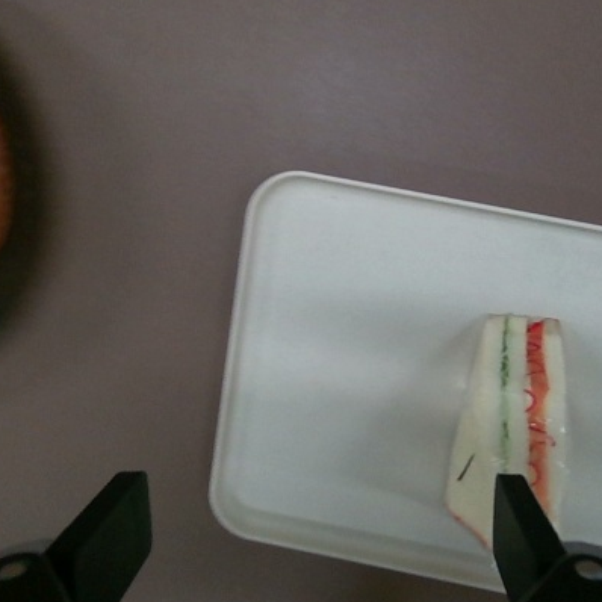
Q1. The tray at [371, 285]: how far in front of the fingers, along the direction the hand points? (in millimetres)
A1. roughly 238mm

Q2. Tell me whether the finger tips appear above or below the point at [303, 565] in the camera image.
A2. above

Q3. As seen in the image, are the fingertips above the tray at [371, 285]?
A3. no

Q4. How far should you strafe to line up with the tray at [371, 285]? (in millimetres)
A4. right: 14mm

